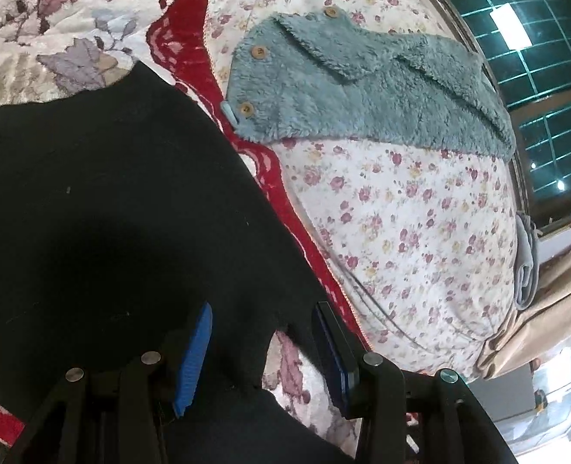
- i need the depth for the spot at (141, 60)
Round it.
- about 26 centimetres
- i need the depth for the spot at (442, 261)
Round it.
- about 59 centimetres
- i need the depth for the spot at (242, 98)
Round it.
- about 41 centimetres
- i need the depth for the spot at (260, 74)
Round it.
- about 40 centimetres
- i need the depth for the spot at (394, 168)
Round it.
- about 50 centimetres
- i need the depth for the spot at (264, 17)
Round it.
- about 38 centimetres
